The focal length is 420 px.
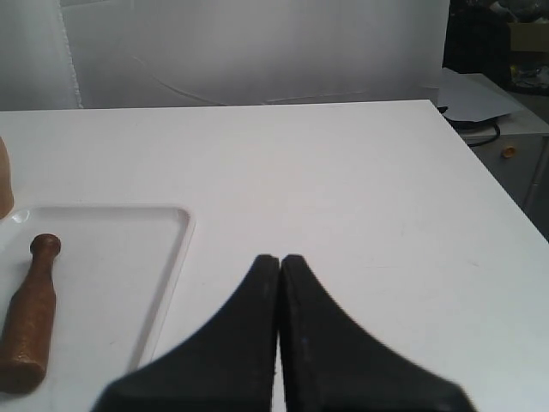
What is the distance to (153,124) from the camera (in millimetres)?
657

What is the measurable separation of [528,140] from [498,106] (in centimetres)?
13.0

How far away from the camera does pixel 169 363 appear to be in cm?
6.3

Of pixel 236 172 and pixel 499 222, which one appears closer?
pixel 499 222

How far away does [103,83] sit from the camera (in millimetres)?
804

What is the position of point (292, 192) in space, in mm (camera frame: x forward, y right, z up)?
(490, 22, -4)

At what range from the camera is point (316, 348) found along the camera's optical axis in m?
0.07

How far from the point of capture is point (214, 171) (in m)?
0.53

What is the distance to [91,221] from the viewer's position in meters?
0.45

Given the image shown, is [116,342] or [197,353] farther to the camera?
[116,342]

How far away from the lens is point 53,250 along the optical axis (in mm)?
382

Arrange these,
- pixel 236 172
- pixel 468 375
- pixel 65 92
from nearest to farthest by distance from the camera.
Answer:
1. pixel 468 375
2. pixel 236 172
3. pixel 65 92

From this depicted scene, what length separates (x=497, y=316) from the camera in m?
0.34

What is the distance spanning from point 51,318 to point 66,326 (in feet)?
0.04

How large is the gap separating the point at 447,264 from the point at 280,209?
17.4cm

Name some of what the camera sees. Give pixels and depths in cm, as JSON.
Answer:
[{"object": "pestle", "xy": [30, 312], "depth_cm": 31.2}]

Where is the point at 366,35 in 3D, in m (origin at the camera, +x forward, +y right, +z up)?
(0.758, 0.166, 0.273)

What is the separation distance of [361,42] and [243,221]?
18.75 inches
